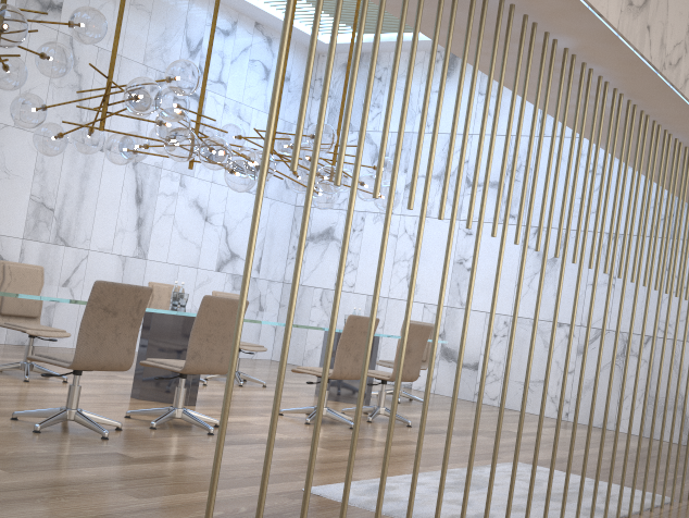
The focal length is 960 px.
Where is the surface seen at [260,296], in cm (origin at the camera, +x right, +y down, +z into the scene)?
(-131, 58, 1502)

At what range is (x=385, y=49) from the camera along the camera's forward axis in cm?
1474

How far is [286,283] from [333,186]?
20.5ft

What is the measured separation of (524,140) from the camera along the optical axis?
13373mm

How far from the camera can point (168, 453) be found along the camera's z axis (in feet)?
19.7

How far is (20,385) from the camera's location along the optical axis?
8.00m

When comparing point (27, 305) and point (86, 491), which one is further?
point (27, 305)

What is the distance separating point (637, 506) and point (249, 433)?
9.32 feet

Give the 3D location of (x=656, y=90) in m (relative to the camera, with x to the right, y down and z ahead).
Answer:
(1.72, -0.93, 5.30)

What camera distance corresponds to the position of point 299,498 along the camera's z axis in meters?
5.23

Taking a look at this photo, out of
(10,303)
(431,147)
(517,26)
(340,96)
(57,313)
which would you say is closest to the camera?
(431,147)

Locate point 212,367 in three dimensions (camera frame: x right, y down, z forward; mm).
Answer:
(-964, 790, 7051)

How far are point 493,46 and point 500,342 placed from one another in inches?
376

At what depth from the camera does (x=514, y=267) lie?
1322 cm

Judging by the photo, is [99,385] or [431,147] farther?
[99,385]

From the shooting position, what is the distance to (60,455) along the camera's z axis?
543 centimetres

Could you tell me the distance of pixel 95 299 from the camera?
19.9 feet

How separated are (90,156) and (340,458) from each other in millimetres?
6690

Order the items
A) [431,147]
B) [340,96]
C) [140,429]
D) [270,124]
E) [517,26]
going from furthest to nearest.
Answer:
1. [340,96]
2. [140,429]
3. [517,26]
4. [431,147]
5. [270,124]

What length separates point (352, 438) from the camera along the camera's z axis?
3.43m

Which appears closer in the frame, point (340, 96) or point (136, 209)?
point (136, 209)

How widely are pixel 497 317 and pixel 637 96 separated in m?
8.00

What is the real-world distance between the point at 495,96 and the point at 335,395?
17.8 ft
